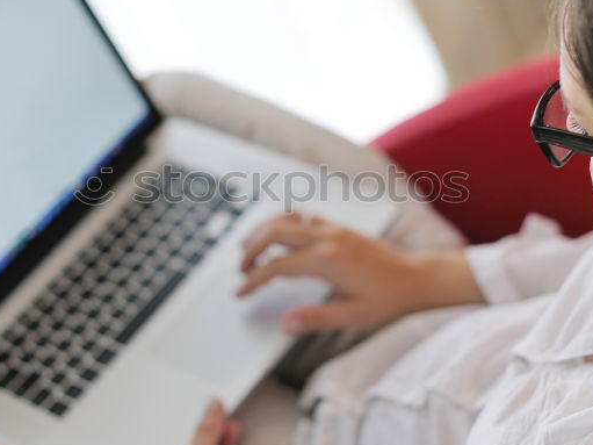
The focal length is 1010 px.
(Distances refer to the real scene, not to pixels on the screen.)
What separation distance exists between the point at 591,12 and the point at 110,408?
0.63 m

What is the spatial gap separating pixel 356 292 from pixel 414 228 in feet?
0.48

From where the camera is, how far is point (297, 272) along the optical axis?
108 centimetres

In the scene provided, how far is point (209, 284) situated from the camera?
3.67 ft

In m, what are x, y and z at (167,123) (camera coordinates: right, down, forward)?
(-0.16, -0.12, 1.26)

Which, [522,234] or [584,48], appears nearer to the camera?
[584,48]

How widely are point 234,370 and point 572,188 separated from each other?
49cm

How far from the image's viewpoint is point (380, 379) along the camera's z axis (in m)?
1.08

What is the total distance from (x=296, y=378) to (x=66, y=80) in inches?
17.2

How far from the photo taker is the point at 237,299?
43.4 inches

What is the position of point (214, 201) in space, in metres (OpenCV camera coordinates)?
(-0.10, -0.02, 1.19)

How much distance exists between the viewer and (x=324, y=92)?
2.01m

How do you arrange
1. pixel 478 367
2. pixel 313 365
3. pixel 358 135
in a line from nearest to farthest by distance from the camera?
1. pixel 478 367
2. pixel 313 365
3. pixel 358 135

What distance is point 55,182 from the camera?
1127mm

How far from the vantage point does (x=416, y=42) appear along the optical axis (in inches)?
79.8

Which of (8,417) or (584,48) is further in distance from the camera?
(8,417)

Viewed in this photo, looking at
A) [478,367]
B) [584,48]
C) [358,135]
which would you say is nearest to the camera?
[584,48]

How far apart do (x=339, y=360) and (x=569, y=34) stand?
0.52m

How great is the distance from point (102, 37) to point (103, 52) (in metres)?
0.02

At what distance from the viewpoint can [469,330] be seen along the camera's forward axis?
3.38ft

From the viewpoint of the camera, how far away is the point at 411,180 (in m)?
1.32

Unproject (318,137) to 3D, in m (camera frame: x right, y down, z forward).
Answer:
(0.03, -0.10, 1.23)

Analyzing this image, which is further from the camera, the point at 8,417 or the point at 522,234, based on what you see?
the point at 522,234
